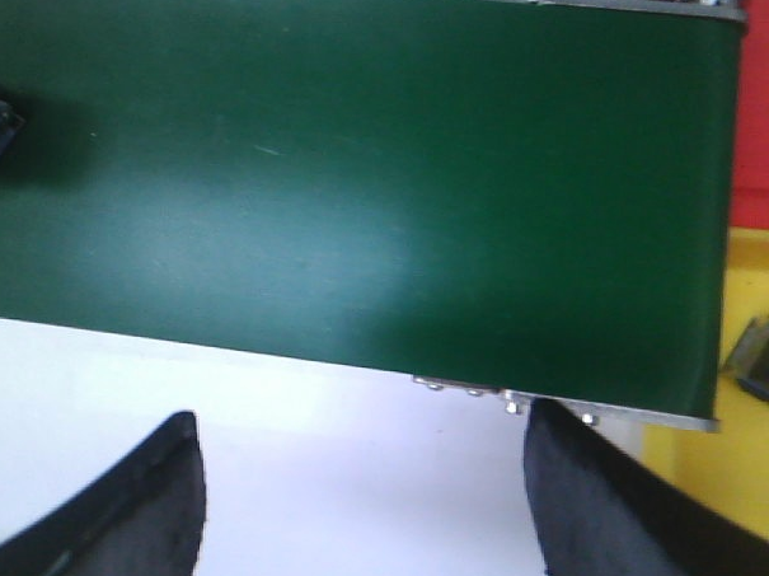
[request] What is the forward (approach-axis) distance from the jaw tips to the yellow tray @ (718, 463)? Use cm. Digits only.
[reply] 15.0
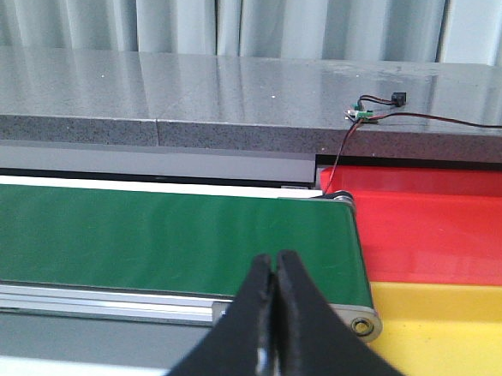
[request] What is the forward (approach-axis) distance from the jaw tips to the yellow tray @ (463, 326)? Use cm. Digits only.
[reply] 19.6
